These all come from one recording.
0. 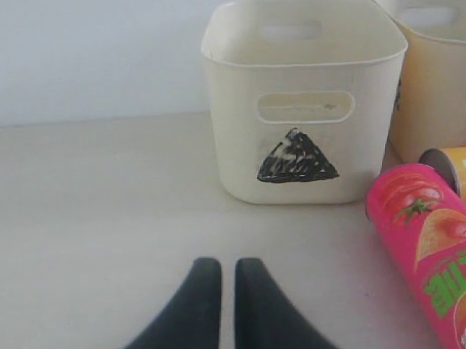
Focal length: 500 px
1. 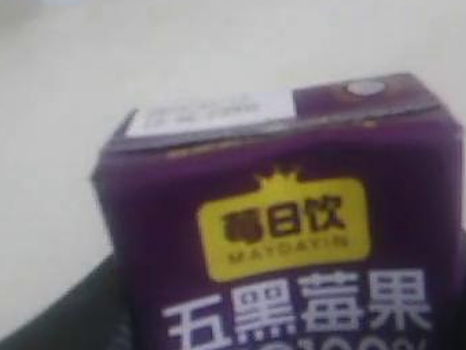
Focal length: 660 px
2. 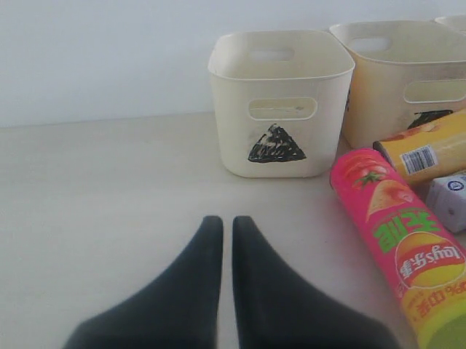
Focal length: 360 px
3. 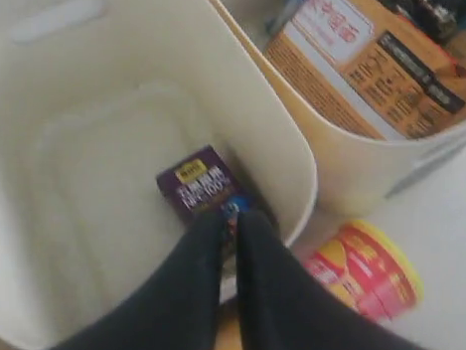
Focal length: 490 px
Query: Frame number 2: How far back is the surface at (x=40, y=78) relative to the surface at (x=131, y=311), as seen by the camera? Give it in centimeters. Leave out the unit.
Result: 55.0
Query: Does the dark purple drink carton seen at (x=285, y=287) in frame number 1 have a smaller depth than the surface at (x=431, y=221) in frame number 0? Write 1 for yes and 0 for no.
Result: 1
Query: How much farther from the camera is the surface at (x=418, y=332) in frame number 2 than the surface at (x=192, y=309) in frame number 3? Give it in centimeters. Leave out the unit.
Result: 18.3
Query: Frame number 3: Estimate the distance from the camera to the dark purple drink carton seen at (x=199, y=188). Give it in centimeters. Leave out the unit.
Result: 36.3
